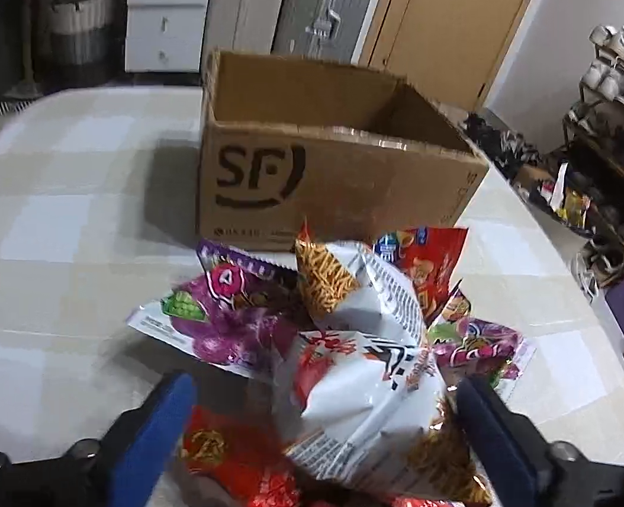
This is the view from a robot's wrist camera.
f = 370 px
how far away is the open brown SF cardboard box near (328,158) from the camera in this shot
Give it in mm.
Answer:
213 mm.
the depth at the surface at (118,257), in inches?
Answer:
9.4 in.
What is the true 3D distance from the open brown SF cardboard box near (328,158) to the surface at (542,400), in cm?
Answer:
24.1 cm.
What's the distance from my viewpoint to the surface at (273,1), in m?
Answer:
1.240 m.
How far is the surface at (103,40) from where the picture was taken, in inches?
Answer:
49.9 in.
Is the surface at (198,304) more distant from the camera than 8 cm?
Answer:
Yes.
